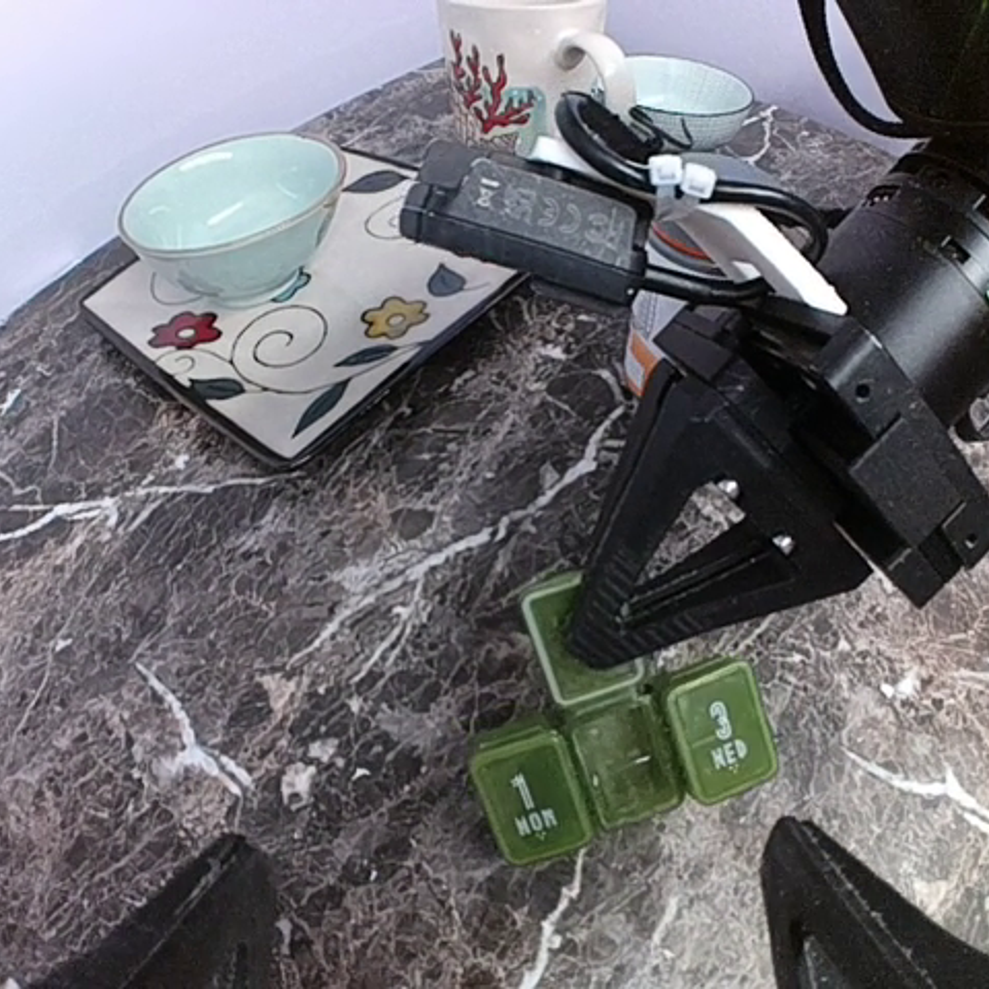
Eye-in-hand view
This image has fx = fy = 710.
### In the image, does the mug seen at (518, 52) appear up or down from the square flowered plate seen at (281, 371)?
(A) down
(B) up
B

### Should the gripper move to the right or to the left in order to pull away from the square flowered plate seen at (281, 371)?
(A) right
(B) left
A

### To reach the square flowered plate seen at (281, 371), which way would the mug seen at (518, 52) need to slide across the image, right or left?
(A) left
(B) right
A

